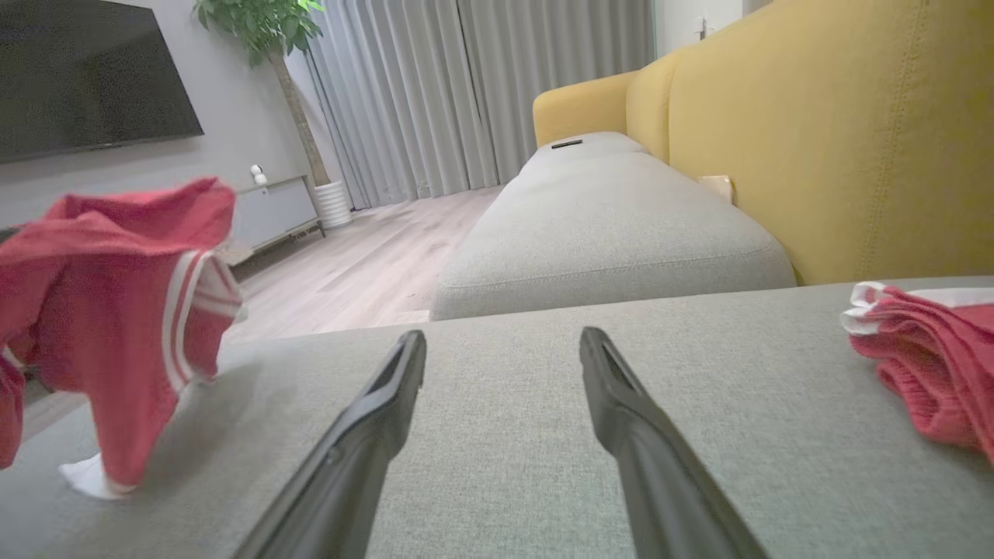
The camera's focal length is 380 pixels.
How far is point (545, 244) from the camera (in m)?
0.64
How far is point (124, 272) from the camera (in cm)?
23.8
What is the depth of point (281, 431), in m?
0.28
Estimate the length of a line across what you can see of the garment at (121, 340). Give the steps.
Actual span ≈ 21.5 cm
Edges: (121, 195), (121, 497)
Span in the image = 497 − 195 = 302 px
